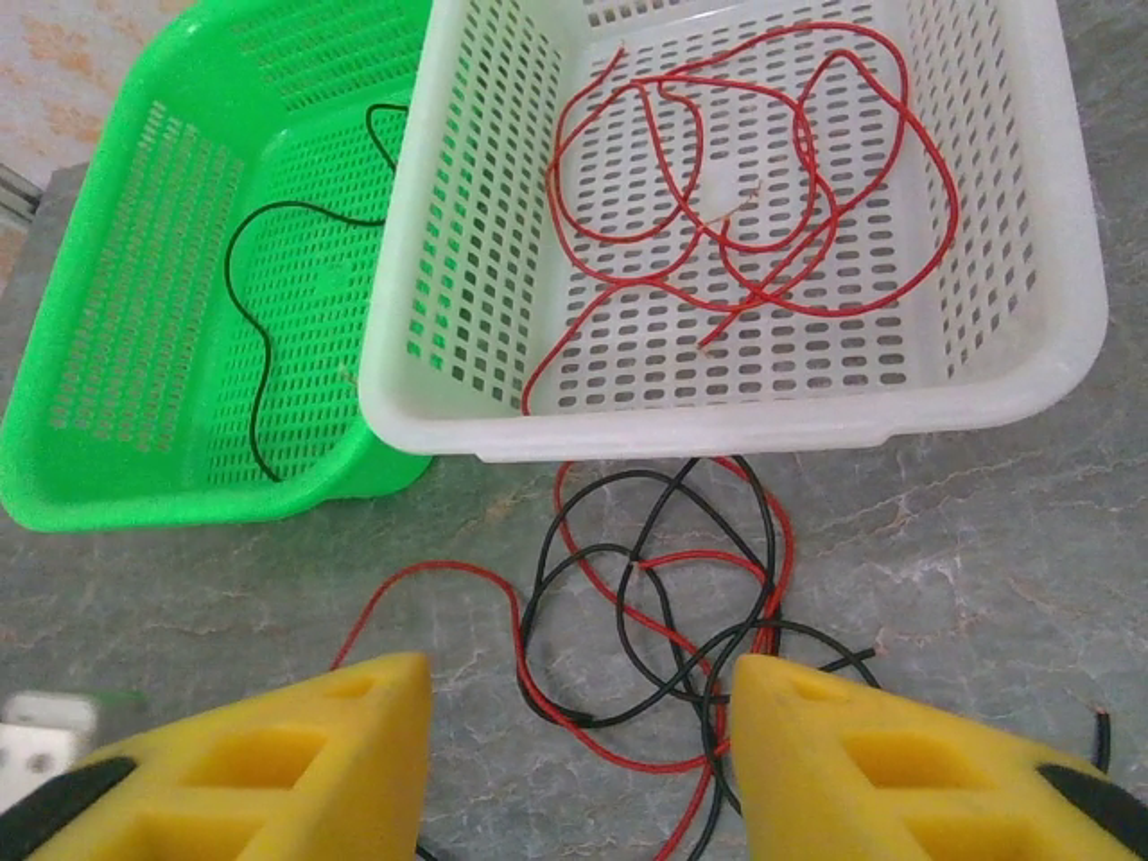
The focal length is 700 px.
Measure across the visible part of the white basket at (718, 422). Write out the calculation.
Real span: about 26.7 cm
Opposite edges: (386, 231), (1096, 231)
Span in the image = 1096 - 386 = 710 px
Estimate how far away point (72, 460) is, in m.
0.402
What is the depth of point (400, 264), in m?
0.312
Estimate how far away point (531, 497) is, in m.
0.366
